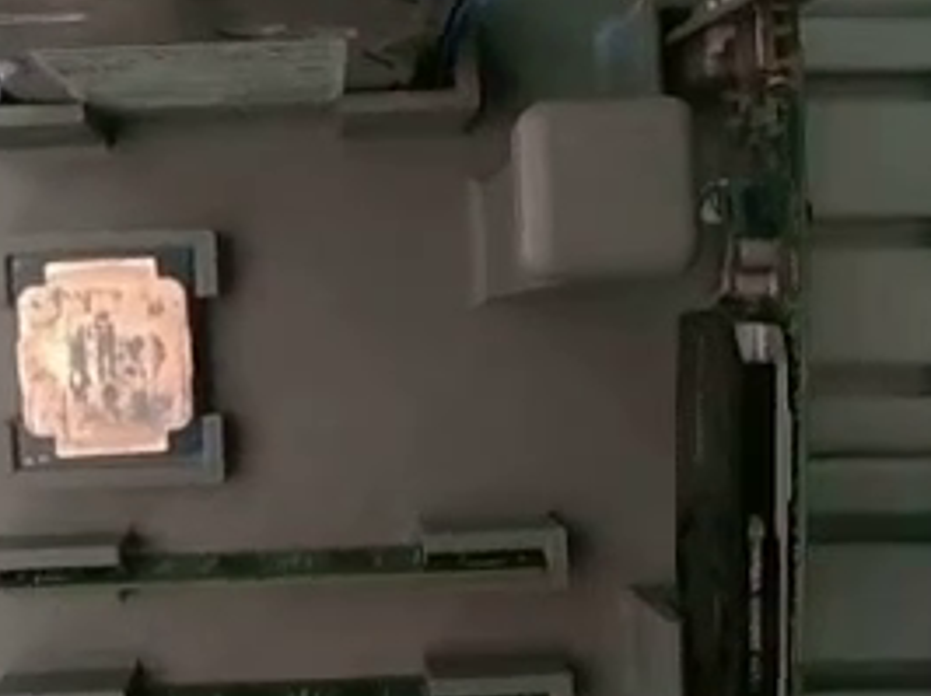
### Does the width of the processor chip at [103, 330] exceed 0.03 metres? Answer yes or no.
yes

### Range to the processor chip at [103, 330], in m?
roughly 0.347 metres

